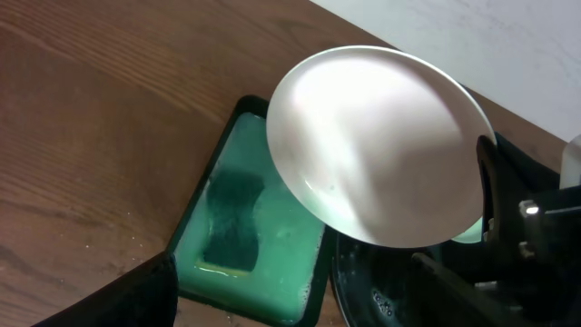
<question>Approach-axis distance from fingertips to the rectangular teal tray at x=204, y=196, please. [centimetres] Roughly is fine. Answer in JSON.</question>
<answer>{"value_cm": 25}</answer>
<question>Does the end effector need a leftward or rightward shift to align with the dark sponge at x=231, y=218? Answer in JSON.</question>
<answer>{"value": "left"}</answer>
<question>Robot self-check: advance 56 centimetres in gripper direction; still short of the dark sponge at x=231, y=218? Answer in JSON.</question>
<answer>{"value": false}</answer>
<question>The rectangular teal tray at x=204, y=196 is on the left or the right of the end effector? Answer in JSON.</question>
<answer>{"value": "left"}</answer>
